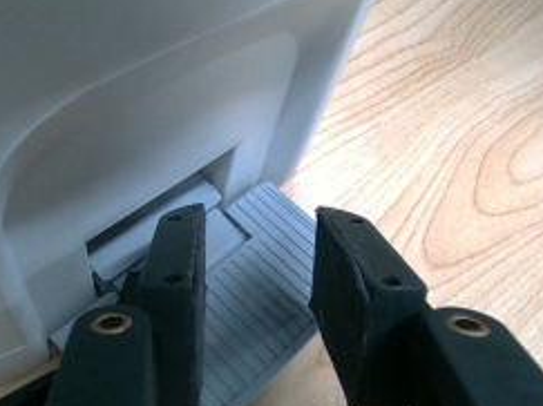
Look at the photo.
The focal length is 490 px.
What's the distance from my viewpoint to point (296, 324), in centimetres?
Answer:
Somewhere near 9.8 cm.
Could you tell me how far apart the ribbed grey pedal at (249, 322) and point (5, 277) really are, in centimetres?
Answer:
Roughly 4.8 cm.
Is the ribbed grey pedal at (249, 322) nearer than 4 cm to the camera or not? True or false?
Answer:
false
From the camera, how far is point (5, 277), in centimetres?
Answer:
About 6.3 cm from the camera.
